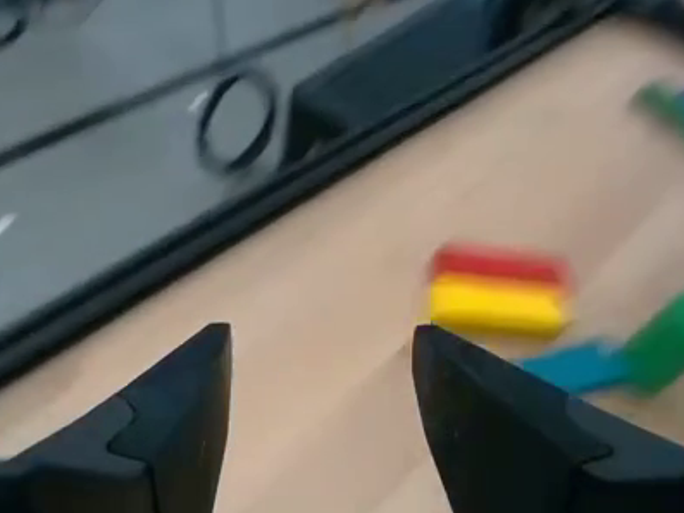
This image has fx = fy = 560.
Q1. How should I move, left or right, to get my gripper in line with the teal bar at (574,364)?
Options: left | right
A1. right

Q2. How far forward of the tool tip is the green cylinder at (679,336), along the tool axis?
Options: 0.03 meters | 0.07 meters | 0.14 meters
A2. 0.14 meters

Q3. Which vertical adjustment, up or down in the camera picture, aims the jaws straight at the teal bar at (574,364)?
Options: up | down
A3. down

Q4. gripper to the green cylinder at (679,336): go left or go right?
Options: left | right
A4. right

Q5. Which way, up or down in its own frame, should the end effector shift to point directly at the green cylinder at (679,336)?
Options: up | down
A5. down

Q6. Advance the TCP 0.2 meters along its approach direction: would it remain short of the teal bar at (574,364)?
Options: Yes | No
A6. No

